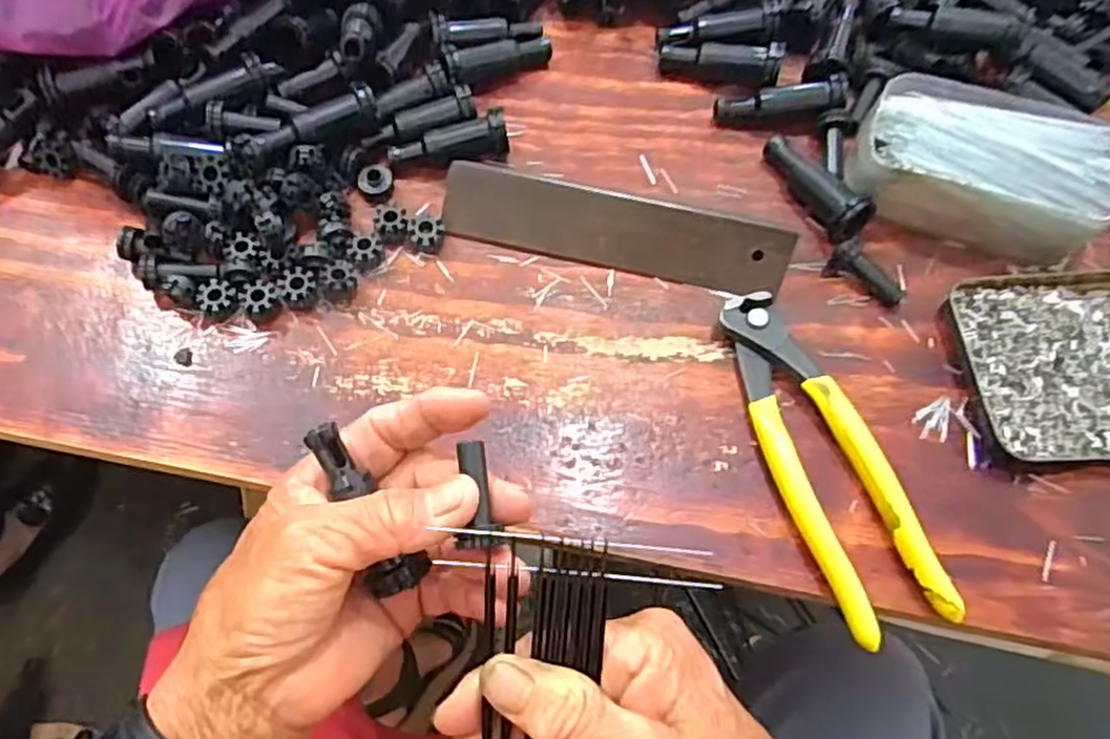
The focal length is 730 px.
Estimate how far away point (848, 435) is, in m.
0.323
